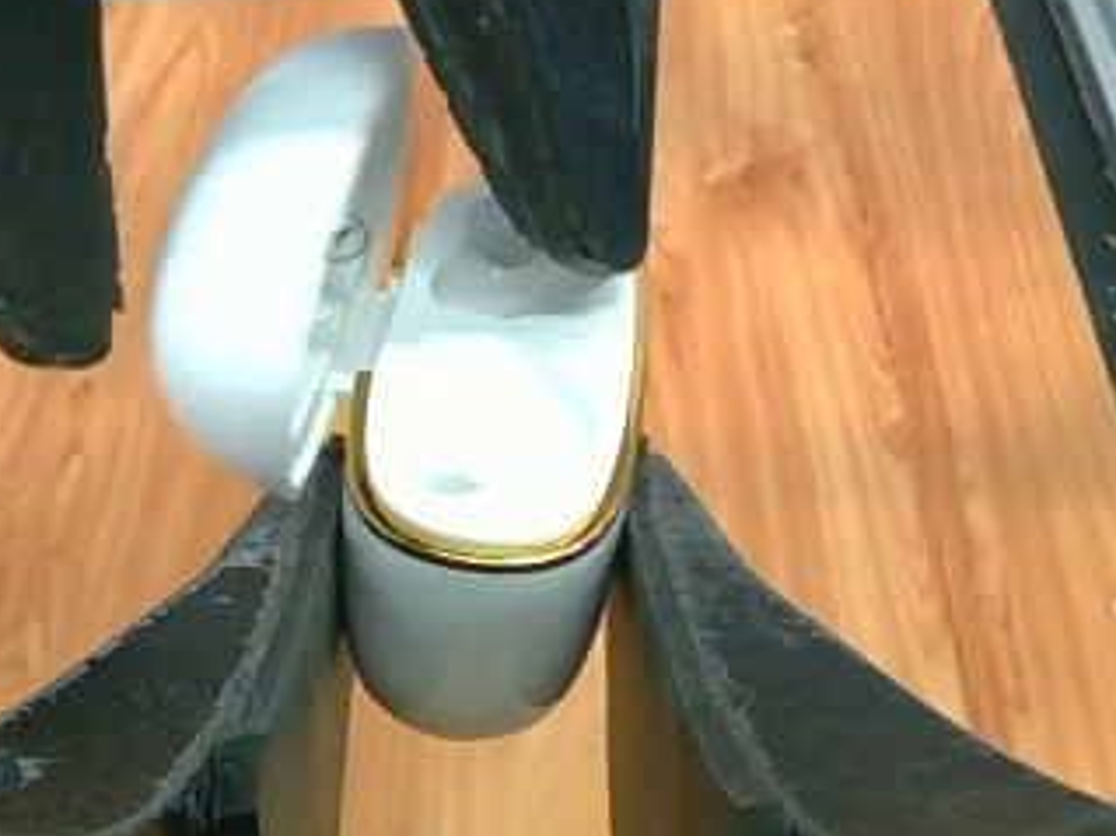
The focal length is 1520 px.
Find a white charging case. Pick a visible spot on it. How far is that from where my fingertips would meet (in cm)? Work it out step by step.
Where the fingertips would meet: at (488, 478), depth: about 14.9 cm
White charging case: at (481, 355), depth: about 12.2 cm
Forward = object depth - fingertip depth = 12.2 - 14.9 = -2.7 cm
Right of the fingertips: about 0.0 cm
Down from the fingertips: about -1.3 cm
Straight-line distance = sqrt(forward^2 + right^2 + down^2) = sqrt((-2.7)^2 + 0.0^2 + (-1.3)^2) = 3.0 cm
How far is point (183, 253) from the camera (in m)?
0.109
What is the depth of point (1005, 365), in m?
0.531
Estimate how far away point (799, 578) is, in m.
0.476
